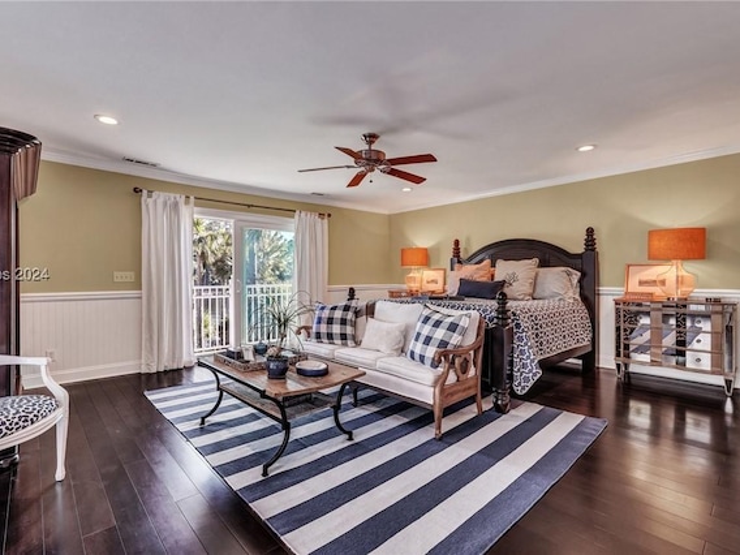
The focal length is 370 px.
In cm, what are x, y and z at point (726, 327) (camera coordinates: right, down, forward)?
(354, 50, 370)

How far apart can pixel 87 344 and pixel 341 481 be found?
3.74m

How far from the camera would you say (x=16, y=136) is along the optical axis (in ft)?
6.97

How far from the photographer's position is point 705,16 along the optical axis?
1879mm

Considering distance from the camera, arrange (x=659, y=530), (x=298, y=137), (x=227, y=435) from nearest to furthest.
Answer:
(x=659, y=530), (x=227, y=435), (x=298, y=137)

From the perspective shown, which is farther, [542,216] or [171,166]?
[542,216]

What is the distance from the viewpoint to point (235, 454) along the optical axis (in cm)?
246

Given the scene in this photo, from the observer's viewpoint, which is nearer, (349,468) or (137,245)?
(349,468)

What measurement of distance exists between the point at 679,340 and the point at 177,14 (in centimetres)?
510

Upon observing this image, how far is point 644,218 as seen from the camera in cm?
442

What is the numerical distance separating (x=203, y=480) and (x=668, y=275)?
4786 mm

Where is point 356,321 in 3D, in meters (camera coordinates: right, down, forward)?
(-0.15, 0.46, 3.85)

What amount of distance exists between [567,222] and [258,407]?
15.1ft

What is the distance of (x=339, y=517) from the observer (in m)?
1.82

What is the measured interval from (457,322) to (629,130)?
7.96ft

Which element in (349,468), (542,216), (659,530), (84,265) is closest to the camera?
(659,530)

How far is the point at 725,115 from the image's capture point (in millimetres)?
3088

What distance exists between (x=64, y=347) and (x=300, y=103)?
3.77 metres

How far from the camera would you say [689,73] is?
2.42m

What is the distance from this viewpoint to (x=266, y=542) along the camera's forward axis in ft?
5.44

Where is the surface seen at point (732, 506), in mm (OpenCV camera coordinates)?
(1894, 1194, 1946)

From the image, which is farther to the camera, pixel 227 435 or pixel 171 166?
pixel 171 166

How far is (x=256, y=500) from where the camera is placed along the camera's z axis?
195cm
